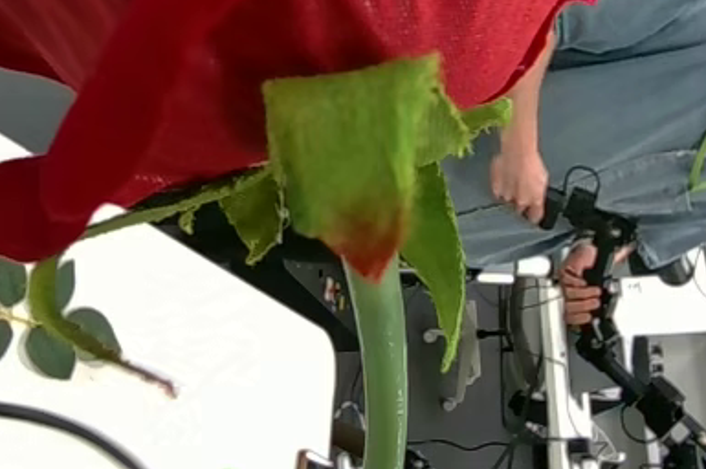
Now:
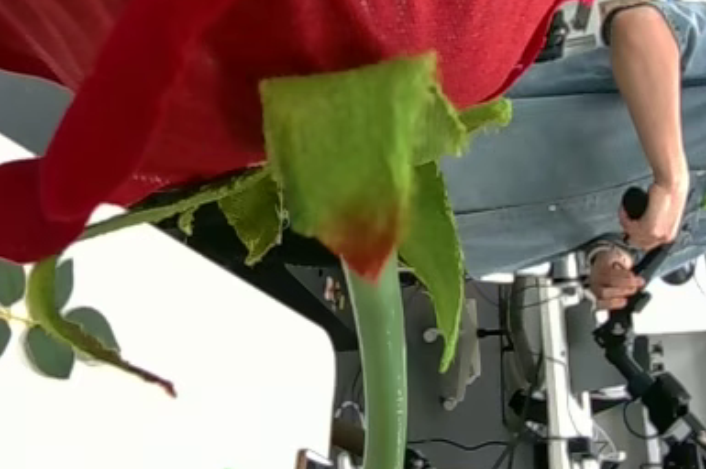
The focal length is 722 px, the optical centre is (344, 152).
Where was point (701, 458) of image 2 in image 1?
[701, 459]
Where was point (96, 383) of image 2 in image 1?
[97, 384]
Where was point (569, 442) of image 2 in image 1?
[569, 443]
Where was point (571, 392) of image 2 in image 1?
[570, 394]
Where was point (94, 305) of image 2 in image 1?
[95, 305]
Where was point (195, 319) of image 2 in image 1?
[196, 319]
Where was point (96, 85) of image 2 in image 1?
on the gripper
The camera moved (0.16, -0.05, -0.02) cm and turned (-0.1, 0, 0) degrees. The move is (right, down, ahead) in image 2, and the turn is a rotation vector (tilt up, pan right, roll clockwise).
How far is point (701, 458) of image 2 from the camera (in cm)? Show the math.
Same point in image 1: (701, 459)
Lens distortion: small
Corrected for the turn = (701, 459) rotated by (0.1, 0, 0) degrees = (701, 458)
Disparity in x = 701 - 701 = 0 px, too small to triangulate
Depth by eye ≈ 97.9 cm
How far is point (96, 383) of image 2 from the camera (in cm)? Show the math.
Same point in image 1: (97, 384)
Lens distortion: small
Corrected for the turn = (97, 384) rotated by (0.1, 0, 0) degrees = (97, 383)
Disparity in x = 97 - 96 = 1 px, too small to triangulate
Depth by eye ≈ 60.3 cm
